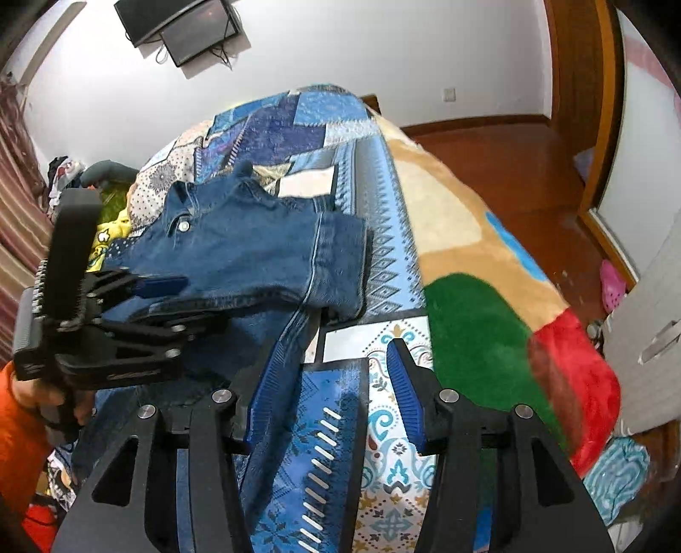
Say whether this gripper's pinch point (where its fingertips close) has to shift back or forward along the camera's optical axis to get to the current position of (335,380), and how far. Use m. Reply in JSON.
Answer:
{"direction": "forward", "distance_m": 0.048}

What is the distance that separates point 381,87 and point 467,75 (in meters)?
0.57

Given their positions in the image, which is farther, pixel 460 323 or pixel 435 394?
pixel 460 323

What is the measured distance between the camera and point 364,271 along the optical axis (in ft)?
0.74

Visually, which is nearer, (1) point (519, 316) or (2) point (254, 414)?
(2) point (254, 414)

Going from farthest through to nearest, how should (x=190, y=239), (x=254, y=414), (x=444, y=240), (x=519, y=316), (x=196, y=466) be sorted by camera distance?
(x=190, y=239) > (x=444, y=240) > (x=519, y=316) > (x=254, y=414) > (x=196, y=466)

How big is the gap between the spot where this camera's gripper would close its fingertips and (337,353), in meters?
0.07

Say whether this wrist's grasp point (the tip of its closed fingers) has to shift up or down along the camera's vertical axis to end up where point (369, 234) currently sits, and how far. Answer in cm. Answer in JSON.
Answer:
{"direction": "up", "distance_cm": 8.2}

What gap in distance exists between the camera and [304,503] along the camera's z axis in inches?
4.48

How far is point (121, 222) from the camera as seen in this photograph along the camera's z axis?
0.58 metres

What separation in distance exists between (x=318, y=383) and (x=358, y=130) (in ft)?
1.72

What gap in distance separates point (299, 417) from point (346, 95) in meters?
0.82

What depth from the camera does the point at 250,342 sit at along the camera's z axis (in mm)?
196

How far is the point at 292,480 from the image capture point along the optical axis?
0.13 metres

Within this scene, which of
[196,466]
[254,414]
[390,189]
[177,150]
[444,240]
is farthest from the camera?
[177,150]

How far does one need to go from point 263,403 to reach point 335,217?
185 millimetres

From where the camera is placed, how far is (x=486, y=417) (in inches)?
2.66

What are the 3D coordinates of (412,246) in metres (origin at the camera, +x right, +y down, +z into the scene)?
(0.070, -0.030, 0.221)

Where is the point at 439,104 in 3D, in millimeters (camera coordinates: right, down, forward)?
(652, -1085, 1251)

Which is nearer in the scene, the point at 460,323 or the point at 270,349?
the point at 270,349

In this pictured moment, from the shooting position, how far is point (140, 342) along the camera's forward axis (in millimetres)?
132

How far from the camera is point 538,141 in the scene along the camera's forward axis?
1.10m

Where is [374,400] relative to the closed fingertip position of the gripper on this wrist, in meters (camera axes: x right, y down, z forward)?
(0.026, 0.041, 0.029)

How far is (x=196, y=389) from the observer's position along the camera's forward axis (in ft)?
0.57

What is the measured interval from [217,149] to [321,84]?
41.0cm

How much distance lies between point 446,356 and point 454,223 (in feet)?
0.45

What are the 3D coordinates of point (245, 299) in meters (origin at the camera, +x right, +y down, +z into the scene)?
(-0.065, 0.013, 0.188)
